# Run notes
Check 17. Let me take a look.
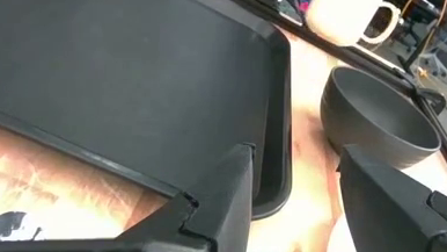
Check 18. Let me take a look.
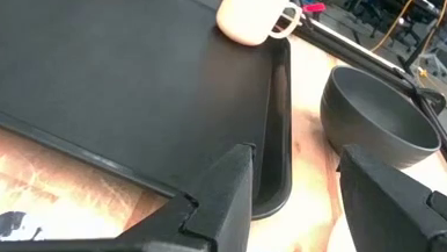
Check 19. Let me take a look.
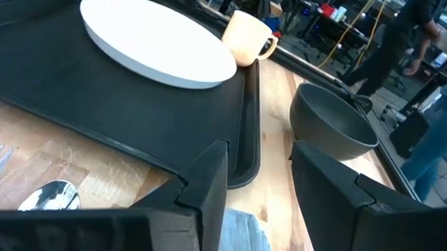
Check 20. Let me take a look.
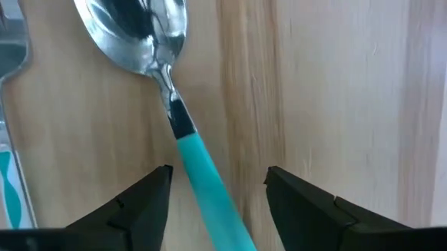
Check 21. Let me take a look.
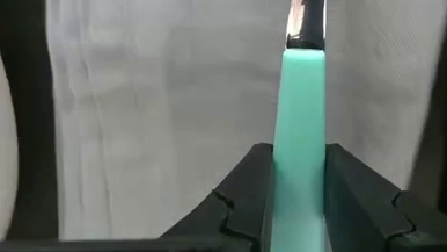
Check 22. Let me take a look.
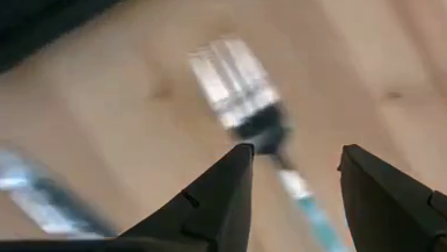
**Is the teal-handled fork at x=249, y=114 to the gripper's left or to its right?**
left

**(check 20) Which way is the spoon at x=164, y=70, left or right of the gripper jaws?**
left

